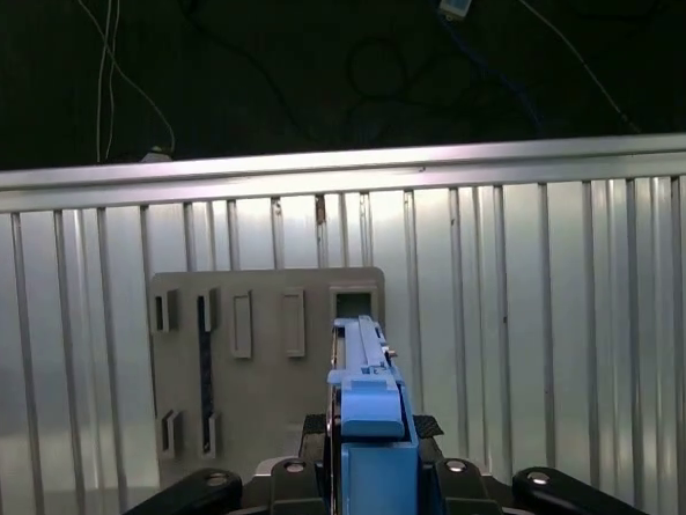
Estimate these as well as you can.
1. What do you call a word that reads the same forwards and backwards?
A palindrome.
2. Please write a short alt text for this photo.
A gripper holds a blue object over a grey slotted plate on a ribbed metal surface.
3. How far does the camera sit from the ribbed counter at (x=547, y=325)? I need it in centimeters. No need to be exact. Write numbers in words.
forty-two centimetres
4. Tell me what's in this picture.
A dark gripper is holding a blue object near a grey plate with raised rectangular slots, on a ribbed silver surface with loose cables in the dark area beyond it.
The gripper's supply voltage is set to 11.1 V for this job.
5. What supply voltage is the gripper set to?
The gripper's supply voltage is set to 11.1 V.
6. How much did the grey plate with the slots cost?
The photo can't show that.
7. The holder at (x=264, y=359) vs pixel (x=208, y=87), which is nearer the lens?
the holder at (x=264, y=359)
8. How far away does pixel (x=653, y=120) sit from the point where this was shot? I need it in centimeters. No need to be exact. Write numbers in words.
one hundred twenty-four centimetres
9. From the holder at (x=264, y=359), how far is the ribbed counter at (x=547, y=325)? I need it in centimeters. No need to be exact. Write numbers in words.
twenty-six centimetres
